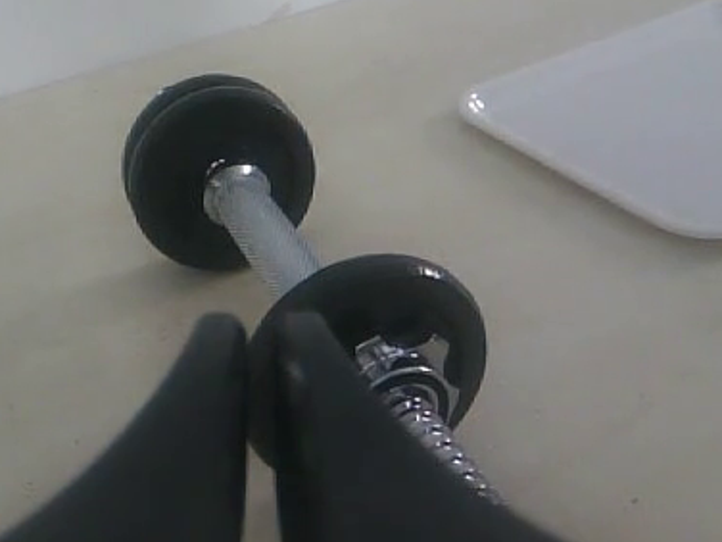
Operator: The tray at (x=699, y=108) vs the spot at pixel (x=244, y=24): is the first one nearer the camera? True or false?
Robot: true
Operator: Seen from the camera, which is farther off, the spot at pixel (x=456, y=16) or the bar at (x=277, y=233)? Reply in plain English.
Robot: That's the spot at pixel (x=456, y=16).
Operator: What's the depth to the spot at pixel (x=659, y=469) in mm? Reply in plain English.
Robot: I'd say 356mm.
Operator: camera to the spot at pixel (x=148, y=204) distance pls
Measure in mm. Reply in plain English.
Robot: Its depth is about 409mm.
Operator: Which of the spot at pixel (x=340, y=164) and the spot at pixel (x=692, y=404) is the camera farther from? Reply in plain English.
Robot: The farther one is the spot at pixel (x=340, y=164).
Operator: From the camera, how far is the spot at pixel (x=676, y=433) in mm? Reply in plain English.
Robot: Looks like 370mm.
